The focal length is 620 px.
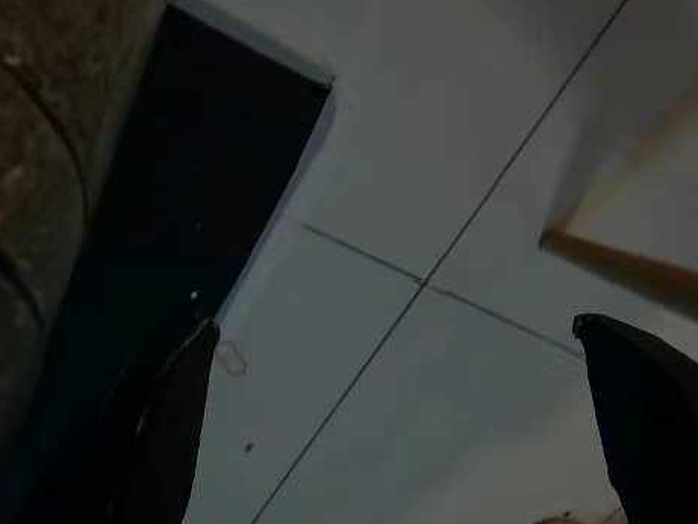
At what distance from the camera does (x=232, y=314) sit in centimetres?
58.9

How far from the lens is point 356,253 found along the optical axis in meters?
0.594

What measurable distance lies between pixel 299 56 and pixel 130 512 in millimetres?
456

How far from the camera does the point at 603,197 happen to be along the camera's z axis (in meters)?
0.607

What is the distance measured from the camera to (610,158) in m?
0.588

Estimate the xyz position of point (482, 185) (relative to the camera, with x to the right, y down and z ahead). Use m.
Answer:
(0.128, -0.074, 0.586)

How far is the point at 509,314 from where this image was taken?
2.160ft

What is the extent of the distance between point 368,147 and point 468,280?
18.6 cm

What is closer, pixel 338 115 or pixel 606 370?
pixel 606 370

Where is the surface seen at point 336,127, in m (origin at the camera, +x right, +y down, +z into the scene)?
(-0.010, -0.116, 0.524)

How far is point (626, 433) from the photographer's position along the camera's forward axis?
0.092 metres

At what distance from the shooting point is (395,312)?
0.636 meters

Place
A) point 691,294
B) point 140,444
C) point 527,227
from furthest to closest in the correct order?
point 527,227 → point 691,294 → point 140,444

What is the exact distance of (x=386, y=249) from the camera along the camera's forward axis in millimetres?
599

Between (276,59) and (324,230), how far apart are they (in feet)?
0.535

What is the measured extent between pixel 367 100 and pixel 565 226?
0.816 feet

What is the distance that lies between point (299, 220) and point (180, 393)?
18.62 inches

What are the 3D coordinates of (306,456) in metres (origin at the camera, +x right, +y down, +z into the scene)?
(-0.047, 0.218, 0.692)

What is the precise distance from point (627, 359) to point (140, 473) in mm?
73

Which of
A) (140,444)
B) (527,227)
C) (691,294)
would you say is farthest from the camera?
(527,227)

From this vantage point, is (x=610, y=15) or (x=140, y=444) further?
(x=610, y=15)

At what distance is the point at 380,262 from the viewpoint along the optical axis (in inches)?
23.82

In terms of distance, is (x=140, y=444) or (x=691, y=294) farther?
(x=691, y=294)
